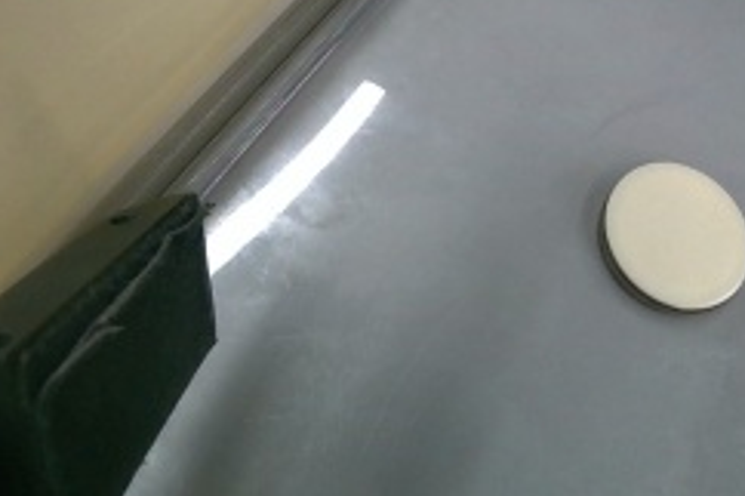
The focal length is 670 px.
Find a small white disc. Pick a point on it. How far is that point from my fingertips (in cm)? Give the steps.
Where the fingertips would meet: at (509, 220), depth ≈ 11.4 cm
Small white disc: at (672, 232), depth ≈ 15.1 cm
Ahead = object depth − fingertip depth = 15.1 − 11.4 = 3.7 cm
Right of the fingertips ≈ 4.0 cm
Down from the fingertips ≈ 0.5 cm
Total distance = √(ahead² + right² + down²) = √(3.7² + 4.0² + 0.5²) = 5.5 cm
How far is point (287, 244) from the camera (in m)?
0.137
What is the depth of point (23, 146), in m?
0.101
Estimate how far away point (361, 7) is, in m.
0.165
